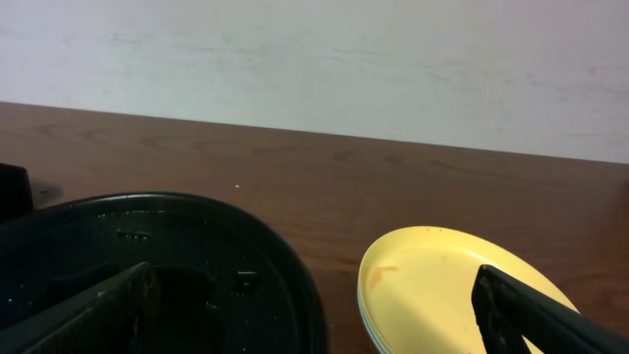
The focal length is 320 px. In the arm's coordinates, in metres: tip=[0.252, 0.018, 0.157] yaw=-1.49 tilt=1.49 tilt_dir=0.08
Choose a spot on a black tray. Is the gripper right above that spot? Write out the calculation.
Black tray: at (167, 229)
Spot straight below the gripper: below the picture
Gap right in the picture ≈ -0.159 m
Gap up in the picture ≈ 0.214 m
Picture right, in the arm's axes = (cos(yaw), sin(yaw)) = (cos(-1.49), sin(-1.49)) = (0.081, -0.997)
Picture up, in the arm's axes = (-sin(yaw), cos(yaw)) = (0.997, 0.081)
Move = gap right × picture right + gap up × picture up = -0.159 × (0.081, -0.997) + 0.214 × (0.997, 0.081) = (0.200, 0.176) m
Goal = tip + move = (0.252, 0.018) + (0.200, 0.176) = (0.452, 0.194) m
Distance to move = √(0.200² + 0.176²) = 0.266 m
Lined up (within 0.02 m)? 0.266 ≥ 0.02, so no
